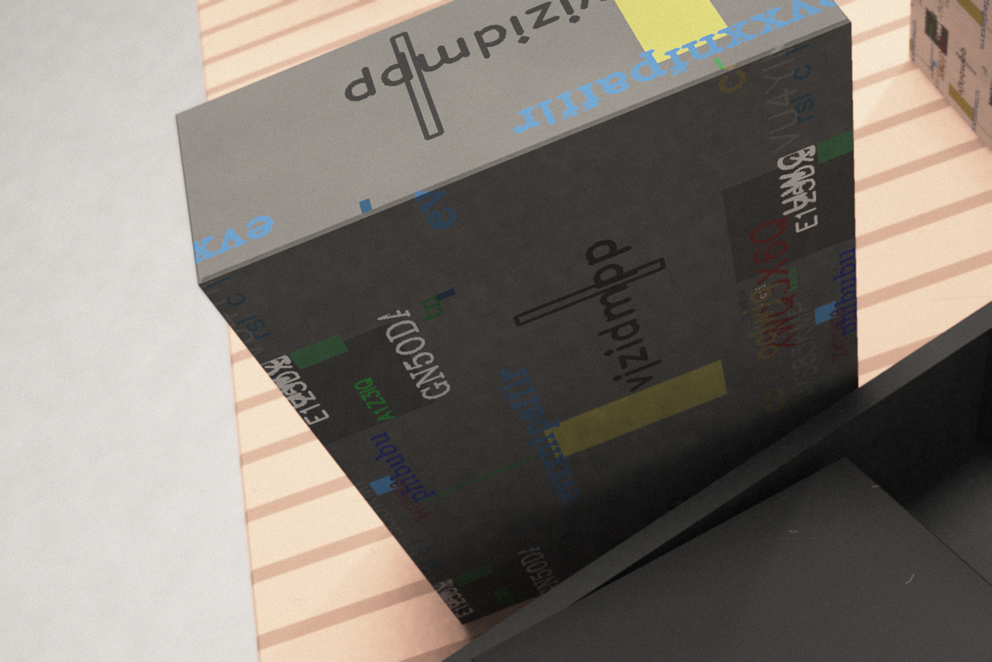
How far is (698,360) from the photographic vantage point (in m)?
0.345

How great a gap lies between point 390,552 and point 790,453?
181 millimetres

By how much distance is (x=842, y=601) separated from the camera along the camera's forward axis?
0.314 metres

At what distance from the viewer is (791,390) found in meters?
0.372

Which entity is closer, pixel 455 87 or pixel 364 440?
pixel 455 87

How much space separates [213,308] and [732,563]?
5.075ft

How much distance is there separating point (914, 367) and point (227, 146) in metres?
0.228

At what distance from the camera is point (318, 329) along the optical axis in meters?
0.289

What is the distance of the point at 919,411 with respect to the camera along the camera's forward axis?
384 mm

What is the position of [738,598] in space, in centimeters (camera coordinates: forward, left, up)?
(32.7, -7.1, -7.8)

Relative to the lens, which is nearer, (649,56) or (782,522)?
(649,56)

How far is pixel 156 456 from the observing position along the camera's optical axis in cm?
164.5

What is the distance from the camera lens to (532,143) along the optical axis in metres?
0.263

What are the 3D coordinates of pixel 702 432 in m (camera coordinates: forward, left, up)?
(0.377, -0.069, -0.034)

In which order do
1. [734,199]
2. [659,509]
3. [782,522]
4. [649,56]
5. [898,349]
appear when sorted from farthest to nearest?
[898,349] → [659,509] → [782,522] → [734,199] → [649,56]

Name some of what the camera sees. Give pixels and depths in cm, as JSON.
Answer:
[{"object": "box", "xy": [541, 263], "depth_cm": 29.3}]

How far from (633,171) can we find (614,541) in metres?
0.185

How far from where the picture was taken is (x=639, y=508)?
40.5cm
